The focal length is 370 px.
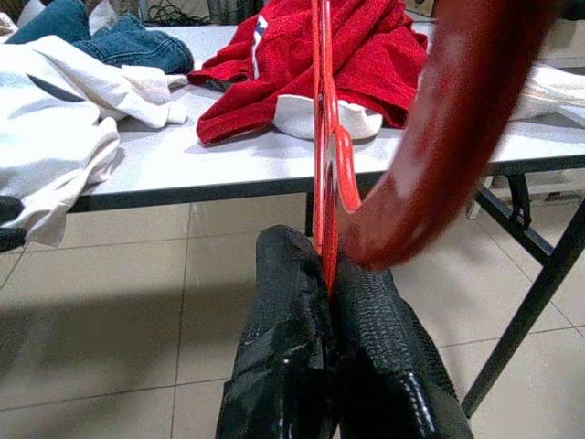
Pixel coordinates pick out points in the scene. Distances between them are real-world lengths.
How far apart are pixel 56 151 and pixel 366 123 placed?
0.253 meters

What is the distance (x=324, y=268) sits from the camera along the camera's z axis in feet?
0.259

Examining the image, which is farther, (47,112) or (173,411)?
(173,411)

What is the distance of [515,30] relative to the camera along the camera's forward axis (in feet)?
0.119

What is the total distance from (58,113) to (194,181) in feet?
0.363

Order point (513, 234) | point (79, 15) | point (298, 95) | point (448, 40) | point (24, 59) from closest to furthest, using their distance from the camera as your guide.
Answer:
point (448, 40)
point (24, 59)
point (298, 95)
point (79, 15)
point (513, 234)

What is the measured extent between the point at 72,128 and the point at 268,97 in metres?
0.166

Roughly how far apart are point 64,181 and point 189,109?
0.192m

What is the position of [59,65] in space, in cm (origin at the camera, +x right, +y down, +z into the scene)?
(-18.6, -12.3, 30.3)

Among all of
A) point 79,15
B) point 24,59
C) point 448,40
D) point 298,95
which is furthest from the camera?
point 79,15

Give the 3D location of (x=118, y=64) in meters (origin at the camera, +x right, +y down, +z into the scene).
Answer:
(-0.201, -0.179, 0.437)

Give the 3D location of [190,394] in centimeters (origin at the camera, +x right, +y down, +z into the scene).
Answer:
(-22.9, 41.4, 86.5)

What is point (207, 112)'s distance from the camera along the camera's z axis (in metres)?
0.345

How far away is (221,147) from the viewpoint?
35.3 cm

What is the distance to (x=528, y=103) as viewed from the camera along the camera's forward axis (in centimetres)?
39.8

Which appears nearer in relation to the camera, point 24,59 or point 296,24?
point 24,59

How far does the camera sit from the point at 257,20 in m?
0.510

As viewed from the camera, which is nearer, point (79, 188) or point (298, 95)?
point (79, 188)

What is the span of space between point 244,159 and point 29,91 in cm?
16.6

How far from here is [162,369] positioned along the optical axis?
0.912 metres

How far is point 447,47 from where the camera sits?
4.2cm

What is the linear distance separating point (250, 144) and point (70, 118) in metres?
0.149

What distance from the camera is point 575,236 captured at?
539mm
